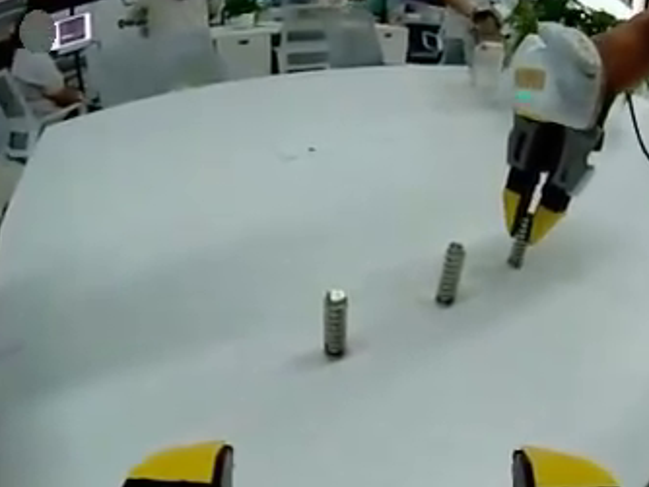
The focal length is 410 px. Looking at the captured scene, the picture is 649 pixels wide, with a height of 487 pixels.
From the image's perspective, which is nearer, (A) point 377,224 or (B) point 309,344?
(B) point 309,344

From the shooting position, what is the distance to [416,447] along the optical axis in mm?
230

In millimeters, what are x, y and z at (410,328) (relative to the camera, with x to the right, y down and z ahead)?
(68, 68, 316)

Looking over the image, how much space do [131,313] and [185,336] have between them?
6.5 centimetres

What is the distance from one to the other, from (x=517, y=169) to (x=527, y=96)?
0.101 m

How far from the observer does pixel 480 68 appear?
1.001 meters

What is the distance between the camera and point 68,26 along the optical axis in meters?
2.380

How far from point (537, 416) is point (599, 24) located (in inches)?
33.36

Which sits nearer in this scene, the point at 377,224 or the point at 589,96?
the point at 589,96

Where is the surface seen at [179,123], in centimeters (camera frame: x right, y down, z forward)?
(-29.9, -24.4, 78.1)

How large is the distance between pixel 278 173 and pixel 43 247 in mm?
328

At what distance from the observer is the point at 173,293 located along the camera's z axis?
35.5cm

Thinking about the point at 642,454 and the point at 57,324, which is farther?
the point at 57,324

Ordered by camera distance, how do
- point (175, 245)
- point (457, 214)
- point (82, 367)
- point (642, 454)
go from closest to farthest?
point (642, 454) < point (82, 367) < point (175, 245) < point (457, 214)

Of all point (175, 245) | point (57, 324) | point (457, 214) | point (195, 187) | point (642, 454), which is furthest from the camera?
point (195, 187)

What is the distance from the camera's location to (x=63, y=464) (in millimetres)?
210

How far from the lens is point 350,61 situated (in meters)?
2.535

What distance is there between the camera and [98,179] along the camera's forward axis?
1.880 feet

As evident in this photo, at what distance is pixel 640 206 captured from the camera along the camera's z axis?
1.642 ft

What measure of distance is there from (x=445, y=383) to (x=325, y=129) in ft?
1.779

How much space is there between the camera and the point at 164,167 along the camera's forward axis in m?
0.591

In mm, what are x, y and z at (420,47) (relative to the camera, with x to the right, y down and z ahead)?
(1141, -2501, 4689)

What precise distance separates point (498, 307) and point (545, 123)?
168mm
